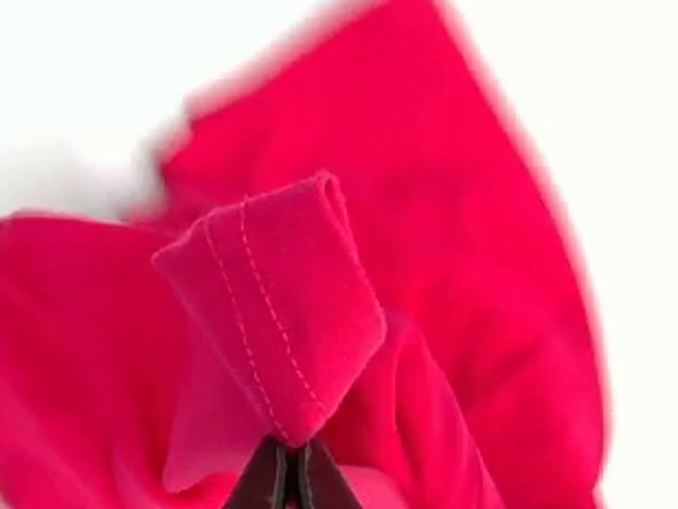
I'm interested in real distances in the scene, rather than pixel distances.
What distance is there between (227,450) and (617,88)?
1.308ft

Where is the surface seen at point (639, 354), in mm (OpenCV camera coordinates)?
(162, 55, 469)

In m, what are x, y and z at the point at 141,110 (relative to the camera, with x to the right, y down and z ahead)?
(-0.101, -0.073, 0.448)

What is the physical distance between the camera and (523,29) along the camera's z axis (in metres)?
0.49

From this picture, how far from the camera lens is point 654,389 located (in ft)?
1.53

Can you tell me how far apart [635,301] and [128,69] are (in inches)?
11.65

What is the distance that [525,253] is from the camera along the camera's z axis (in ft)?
1.49

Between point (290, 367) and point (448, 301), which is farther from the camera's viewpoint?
point (448, 301)

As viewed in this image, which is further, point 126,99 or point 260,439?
point 126,99

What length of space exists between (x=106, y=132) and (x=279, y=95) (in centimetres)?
9.0

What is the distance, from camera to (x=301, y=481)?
117mm

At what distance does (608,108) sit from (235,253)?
395 millimetres

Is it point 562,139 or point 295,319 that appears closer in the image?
point 295,319

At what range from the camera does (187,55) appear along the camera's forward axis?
45.7cm

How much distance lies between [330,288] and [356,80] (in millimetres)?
337

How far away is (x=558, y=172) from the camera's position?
48.0cm

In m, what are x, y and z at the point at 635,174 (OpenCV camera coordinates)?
(0.163, -0.043, 0.488)

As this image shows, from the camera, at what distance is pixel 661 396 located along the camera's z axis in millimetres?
466

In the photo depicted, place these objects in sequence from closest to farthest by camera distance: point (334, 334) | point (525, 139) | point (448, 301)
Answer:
point (334, 334)
point (448, 301)
point (525, 139)

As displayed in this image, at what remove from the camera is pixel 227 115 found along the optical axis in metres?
0.45

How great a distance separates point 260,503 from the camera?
10.5 centimetres

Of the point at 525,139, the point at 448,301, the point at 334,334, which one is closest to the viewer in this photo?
the point at 334,334

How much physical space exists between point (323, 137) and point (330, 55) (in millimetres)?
46
